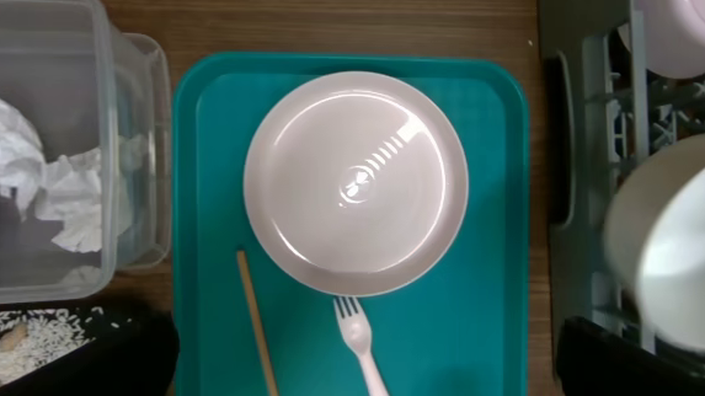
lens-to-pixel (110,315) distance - 34 centimeters
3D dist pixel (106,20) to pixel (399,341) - 32 centimeters
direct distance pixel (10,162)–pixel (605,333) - 37 centimeters
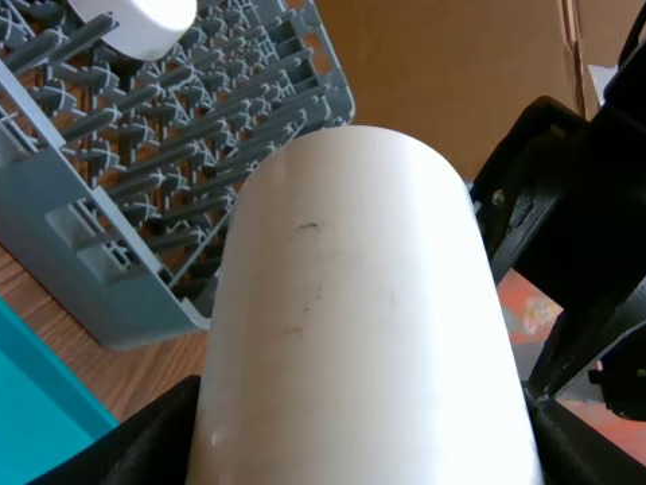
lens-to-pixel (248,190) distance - 11 centimeters
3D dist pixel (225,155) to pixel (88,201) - 24 centimeters
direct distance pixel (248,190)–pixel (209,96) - 45 centimeters
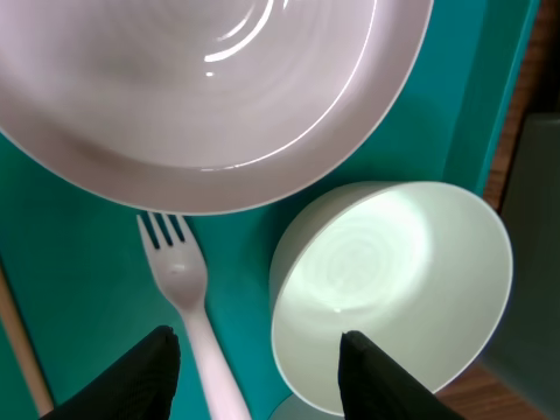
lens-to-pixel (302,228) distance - 17 centimeters
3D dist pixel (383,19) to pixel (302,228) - 10 centimeters
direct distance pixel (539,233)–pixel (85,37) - 24 centimeters
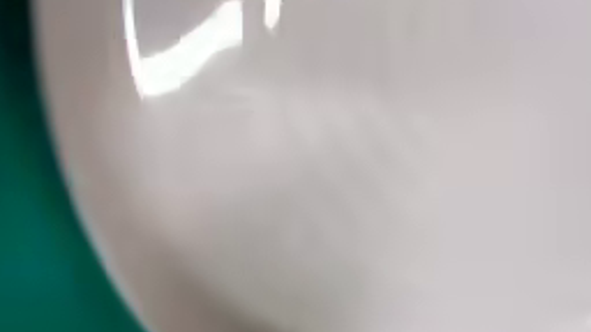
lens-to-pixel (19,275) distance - 14 centimeters
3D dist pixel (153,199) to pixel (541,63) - 9 centimeters
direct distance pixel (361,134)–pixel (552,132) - 5 centimeters
